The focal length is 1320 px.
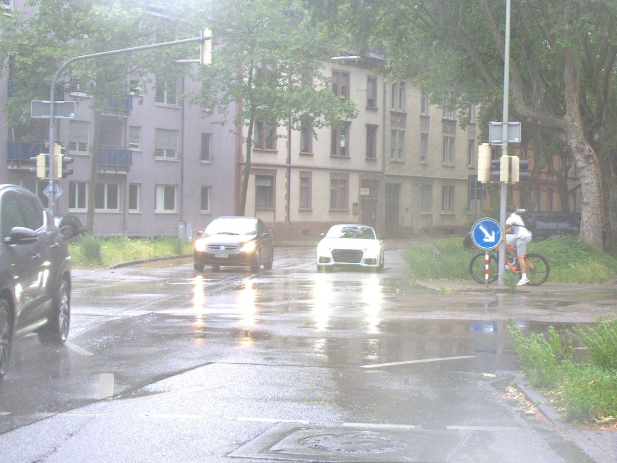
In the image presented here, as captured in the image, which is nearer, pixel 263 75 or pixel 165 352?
pixel 165 352

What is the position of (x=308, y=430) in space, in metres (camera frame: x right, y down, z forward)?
(0.00, 1.33, 8.86)

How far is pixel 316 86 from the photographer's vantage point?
67630 mm

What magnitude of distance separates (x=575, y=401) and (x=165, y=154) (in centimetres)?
5822

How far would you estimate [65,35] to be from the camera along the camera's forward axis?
60.8m

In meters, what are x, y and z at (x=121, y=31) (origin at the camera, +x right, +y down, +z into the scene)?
(-7.17, -7.62, 50.84)

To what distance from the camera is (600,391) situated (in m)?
10.0

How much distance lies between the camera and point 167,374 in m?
11.6

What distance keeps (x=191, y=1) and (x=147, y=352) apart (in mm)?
47374

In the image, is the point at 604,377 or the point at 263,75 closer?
the point at 604,377

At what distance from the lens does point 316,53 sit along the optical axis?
64939 millimetres

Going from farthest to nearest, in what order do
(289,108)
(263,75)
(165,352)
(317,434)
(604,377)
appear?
(263,75) > (289,108) > (165,352) > (604,377) > (317,434)

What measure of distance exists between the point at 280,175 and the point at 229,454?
68.0m

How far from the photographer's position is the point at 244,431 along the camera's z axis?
888cm

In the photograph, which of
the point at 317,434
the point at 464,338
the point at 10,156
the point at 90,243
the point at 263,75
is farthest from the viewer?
the point at 263,75

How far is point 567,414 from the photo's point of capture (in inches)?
379

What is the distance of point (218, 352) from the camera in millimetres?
13347

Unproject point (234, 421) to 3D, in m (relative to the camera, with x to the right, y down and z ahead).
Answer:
(-0.51, 1.31, 9.18)

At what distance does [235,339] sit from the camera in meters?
14.4

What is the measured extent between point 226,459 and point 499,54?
36.2 m

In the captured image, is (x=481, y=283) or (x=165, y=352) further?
(x=481, y=283)

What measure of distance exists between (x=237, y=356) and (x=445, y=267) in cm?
2000

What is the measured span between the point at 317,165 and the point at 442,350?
52.0 m
